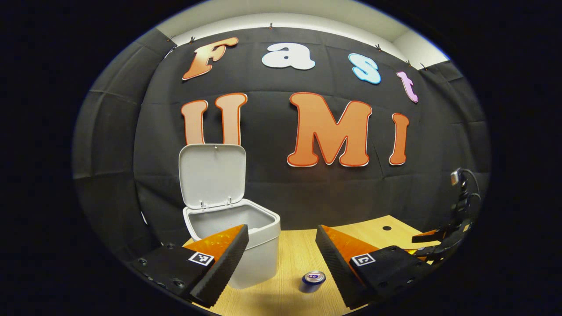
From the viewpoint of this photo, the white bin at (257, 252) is 10.8 inches away.
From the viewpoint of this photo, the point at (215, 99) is 20.5 inches away.
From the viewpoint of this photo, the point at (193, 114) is 20.4 inches away.
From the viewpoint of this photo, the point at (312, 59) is 19.7 inches away.
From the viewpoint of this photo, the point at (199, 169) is 14.1 inches away.
